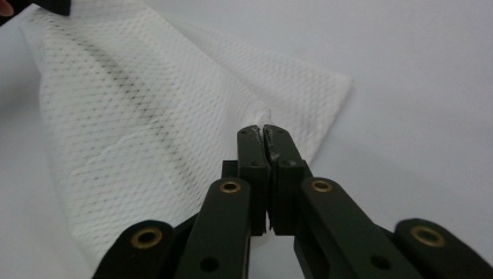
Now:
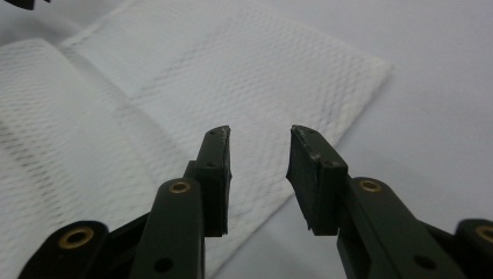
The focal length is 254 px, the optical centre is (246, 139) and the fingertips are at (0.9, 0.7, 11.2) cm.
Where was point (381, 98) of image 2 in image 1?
[348, 107]
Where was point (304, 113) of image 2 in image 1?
[287, 127]
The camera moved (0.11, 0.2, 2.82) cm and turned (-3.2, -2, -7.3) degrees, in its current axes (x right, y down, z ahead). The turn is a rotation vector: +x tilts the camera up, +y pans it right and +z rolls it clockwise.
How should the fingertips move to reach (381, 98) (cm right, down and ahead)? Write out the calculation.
In image 1: (348, 107)
Lens distortion: small
Without the rotation = (348, 107) rotated by (3.2, 2, 7.3) degrees = (363, 106)
Shift in x = 363 − 381 = -18 px
Pixels from centre = 363 − 246 = 117 px
Depth = (focal length × move right − pixels from centre × move ahead) / shift = (254 × 0.11 − 117 × 2.82) / (-18) = (27.94 − 329.94) / (-18) = -302 / (-18) = 16.8 cm
Right of the camera ≈ 9.1 cm
Down from the camera ≈ -2.7 cm
From the fingertips = (right, down, depth) − fingertips = (9.1, -2.7, 16.8) − (0.9, 0.7, 11.2) = (8.2, -3.4, 5.6) cm
If I closed now, would that point be between the fingertips? no
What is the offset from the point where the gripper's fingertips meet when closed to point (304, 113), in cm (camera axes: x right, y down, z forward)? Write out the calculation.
In image 1: (287, 127)
Lens distortion: small
Without the rotation = (287, 127) rotated by (3.2, 2, 7.3) degrees = (298, 119)
Shift in x = 298 − 304 = -6 px, too small to triangulate
Depth ≈ 17.5 cm
Right of the camera = (x − centre x) × depth / focal length = (304 − 246) × 17.5 / 254 = 4.0 cm
Down from the camera = (y − centre y) × depth / focal length = (113 − 139) × 17.5 / 254 = -1.8 cm
From the fingertips = (right, down, depth) − fingertips = (4.0, -1.8, 17.5) − (0.9, 0.7, 11.2) = (3.1, -2.5, 6.3) cm
If I closed now, would that point be between the fingertips? no
